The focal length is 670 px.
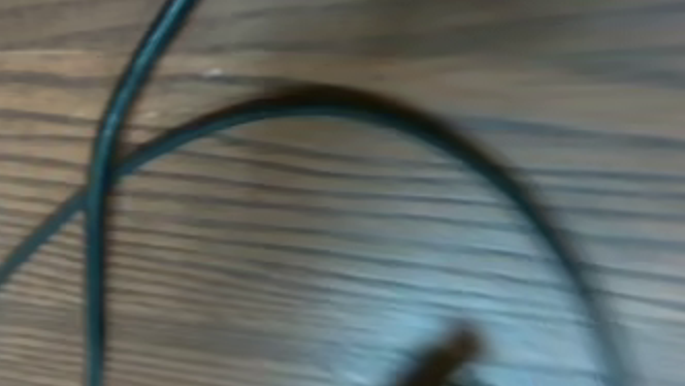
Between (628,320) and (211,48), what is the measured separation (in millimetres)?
112

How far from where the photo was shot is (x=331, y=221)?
0.527ft

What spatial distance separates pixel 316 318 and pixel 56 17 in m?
0.097

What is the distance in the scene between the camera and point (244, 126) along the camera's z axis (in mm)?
156

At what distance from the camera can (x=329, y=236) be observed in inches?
6.38

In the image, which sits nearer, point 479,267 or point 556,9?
point 556,9

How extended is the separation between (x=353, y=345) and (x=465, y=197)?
50 mm

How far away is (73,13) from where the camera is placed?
153 mm

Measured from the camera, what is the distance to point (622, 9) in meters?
0.134

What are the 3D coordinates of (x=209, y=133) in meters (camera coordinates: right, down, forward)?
(-0.032, -0.014, 0.157)

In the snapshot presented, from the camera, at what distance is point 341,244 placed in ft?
0.533

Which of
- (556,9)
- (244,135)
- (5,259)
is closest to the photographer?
(556,9)

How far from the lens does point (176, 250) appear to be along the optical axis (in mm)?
172

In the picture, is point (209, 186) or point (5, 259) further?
point (5, 259)

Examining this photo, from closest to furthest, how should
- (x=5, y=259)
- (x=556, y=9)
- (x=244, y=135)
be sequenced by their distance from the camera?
(x=556, y=9)
(x=244, y=135)
(x=5, y=259)

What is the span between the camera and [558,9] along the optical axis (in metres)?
0.136

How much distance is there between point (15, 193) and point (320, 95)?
3.54 inches

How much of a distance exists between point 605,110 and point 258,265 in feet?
0.281

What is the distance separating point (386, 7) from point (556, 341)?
8.6 centimetres

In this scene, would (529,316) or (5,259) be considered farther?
(5,259)

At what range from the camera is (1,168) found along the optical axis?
0.172m

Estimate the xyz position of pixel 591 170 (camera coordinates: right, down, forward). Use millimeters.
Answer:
(51, -4, 146)

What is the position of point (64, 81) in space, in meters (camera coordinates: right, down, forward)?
(-0.068, -0.027, 0.159)
